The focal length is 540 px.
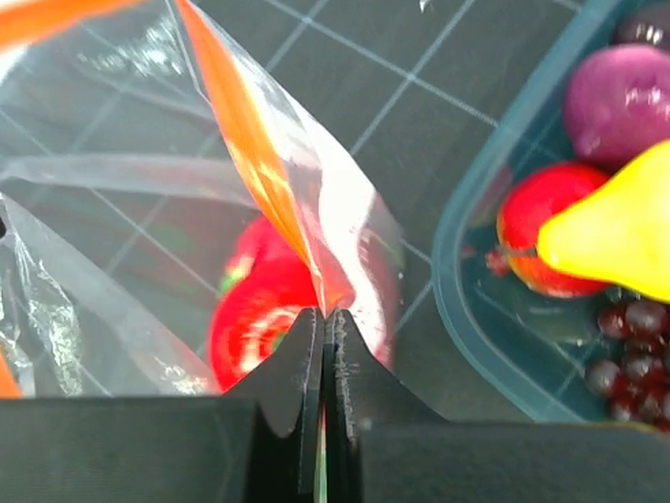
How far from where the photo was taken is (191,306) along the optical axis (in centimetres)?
39.7

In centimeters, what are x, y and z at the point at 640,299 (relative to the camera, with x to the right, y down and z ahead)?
(17.1, 2.7, 29.5)

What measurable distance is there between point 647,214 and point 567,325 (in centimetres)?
13.2

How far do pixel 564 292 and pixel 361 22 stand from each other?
262 mm

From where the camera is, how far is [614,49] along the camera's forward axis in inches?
11.21

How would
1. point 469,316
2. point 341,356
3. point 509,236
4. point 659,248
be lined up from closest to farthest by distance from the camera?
point 341,356, point 659,248, point 469,316, point 509,236

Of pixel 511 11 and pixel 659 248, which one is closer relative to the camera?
pixel 659 248

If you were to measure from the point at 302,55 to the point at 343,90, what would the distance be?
49mm

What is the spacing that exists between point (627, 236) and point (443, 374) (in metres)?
0.157

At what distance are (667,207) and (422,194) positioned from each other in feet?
0.591

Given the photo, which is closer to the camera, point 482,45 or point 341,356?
point 341,356

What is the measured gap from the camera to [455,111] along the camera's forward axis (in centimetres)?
38.8

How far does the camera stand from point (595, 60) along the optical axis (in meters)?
0.290

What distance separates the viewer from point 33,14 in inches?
5.95

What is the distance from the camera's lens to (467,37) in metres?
0.400

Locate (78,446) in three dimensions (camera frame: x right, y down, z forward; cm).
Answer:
(-1.6, 1.2, 3.2)

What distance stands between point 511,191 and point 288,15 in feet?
0.811

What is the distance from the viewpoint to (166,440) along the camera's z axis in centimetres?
3.2

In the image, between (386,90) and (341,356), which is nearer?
(341,356)

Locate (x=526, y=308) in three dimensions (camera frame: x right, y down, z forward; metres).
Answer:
(0.123, 0.037, 0.343)

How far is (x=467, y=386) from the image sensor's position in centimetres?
34.0

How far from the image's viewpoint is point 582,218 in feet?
0.787

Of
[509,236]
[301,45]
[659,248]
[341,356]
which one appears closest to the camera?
[341,356]
